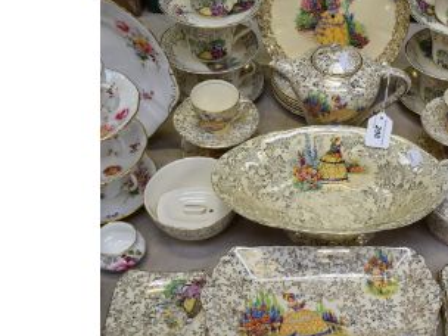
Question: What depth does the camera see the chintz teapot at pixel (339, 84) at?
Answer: roughly 126.1 centimetres

